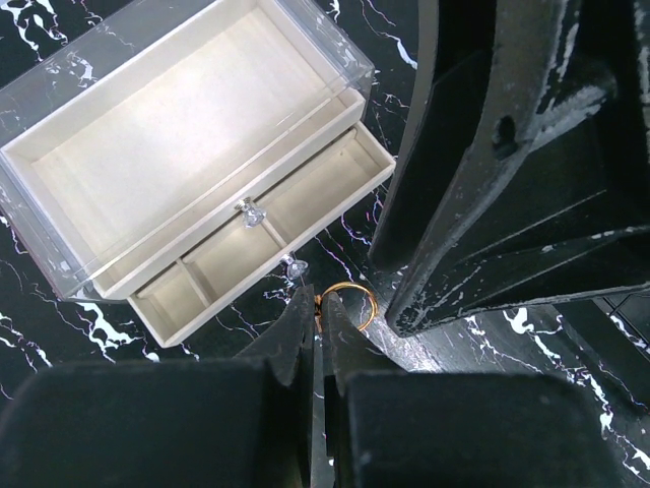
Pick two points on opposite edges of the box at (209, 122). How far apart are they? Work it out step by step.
Physical span ≈ 23.6 cm
Opposite edges: (36, 260), (332, 24)
Span in the image = √((332 - 36)² + (260 - 24)²) = 379 px
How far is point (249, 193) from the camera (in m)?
0.284
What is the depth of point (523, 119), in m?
0.076
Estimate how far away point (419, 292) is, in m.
0.123
